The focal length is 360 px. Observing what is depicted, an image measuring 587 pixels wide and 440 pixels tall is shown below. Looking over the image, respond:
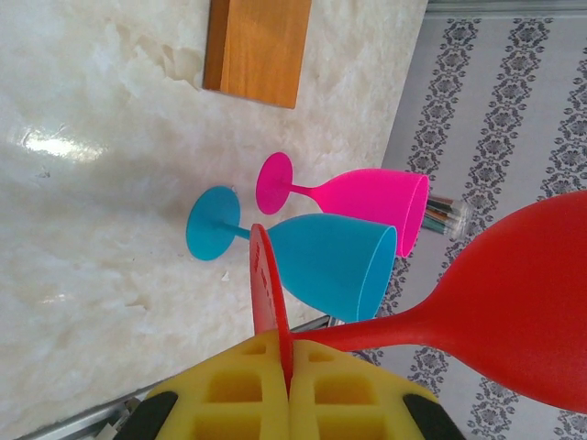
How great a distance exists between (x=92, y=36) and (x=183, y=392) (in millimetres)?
226

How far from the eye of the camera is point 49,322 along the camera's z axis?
9.22 inches

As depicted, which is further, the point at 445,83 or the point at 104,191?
the point at 445,83

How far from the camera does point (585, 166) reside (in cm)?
67.9

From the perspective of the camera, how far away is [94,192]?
238 mm

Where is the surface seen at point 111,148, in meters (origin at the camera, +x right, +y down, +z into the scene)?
(-0.118, -0.050, 0.240)

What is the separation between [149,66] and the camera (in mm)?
248

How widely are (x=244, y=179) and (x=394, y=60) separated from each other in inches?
18.90

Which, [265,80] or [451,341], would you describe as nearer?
[451,341]

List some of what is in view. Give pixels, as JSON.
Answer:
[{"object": "pink glass", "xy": [367, 197]}, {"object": "cyan glass", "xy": [321, 261]}]

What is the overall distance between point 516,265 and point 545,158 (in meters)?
0.763

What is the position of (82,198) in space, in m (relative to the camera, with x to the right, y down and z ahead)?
(-0.133, -0.016, 0.232)

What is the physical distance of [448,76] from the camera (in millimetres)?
807

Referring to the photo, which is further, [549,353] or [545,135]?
[545,135]

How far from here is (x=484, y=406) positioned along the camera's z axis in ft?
2.361

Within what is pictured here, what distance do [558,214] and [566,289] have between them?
24 mm

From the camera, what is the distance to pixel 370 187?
340 millimetres

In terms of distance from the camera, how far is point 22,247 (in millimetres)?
209
